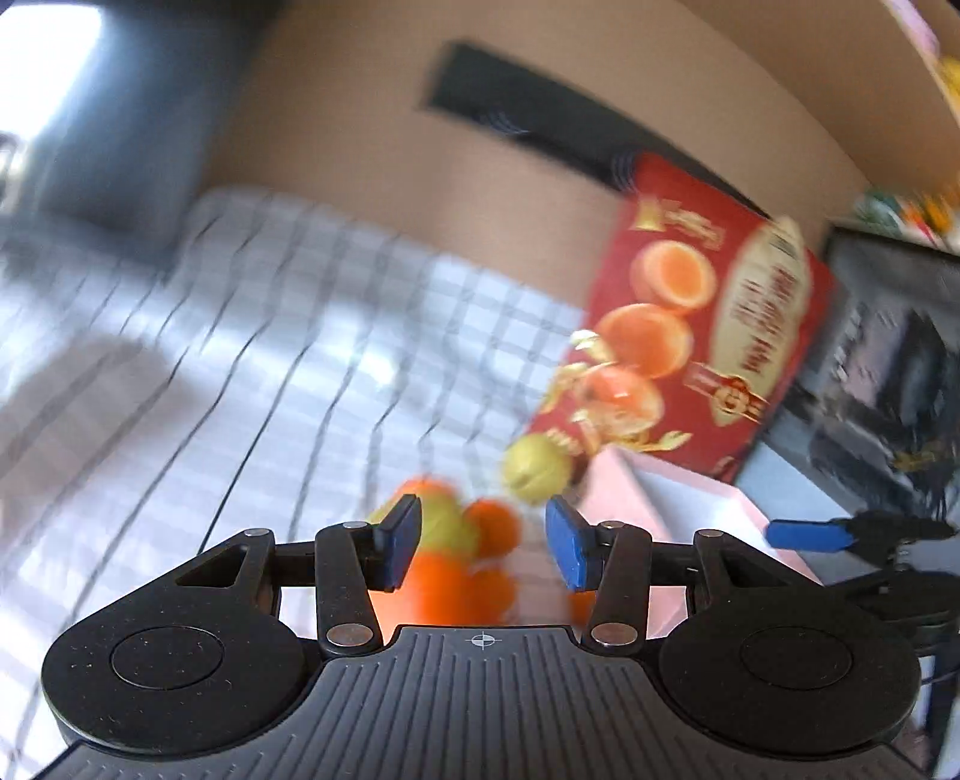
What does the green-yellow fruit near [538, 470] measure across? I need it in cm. 5.8 centimeters
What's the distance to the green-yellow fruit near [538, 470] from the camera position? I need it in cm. 37.0 centimeters
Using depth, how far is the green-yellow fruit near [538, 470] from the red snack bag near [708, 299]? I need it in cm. 24.1 centimeters
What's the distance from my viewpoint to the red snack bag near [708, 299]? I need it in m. 0.401 meters
